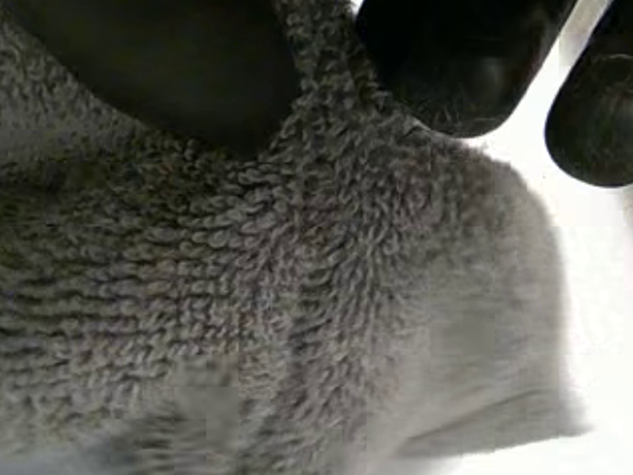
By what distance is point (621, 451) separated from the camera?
52.6 cm

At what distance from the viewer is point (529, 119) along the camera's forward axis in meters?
0.615

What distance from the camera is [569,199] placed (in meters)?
0.608

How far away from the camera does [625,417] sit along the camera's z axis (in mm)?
544

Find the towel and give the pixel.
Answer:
[229, 295]

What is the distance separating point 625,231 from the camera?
0.661 meters

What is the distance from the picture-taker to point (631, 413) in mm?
551
